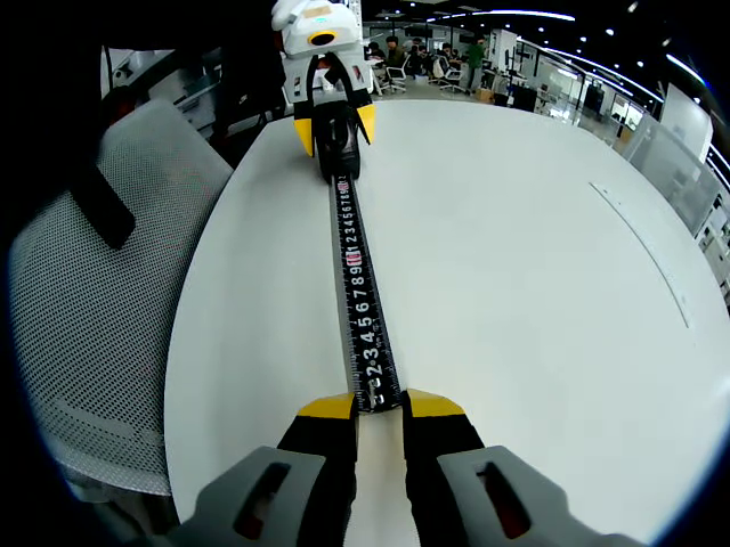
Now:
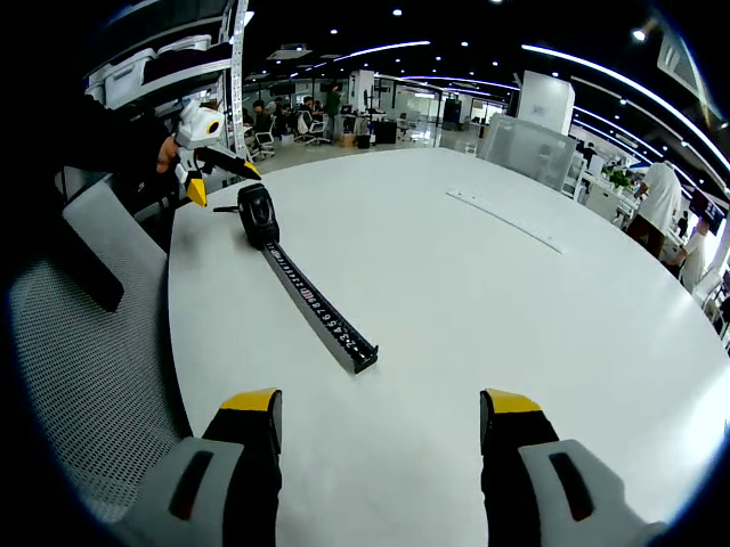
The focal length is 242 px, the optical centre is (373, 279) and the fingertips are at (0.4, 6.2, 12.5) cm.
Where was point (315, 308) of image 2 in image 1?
[353, 285]
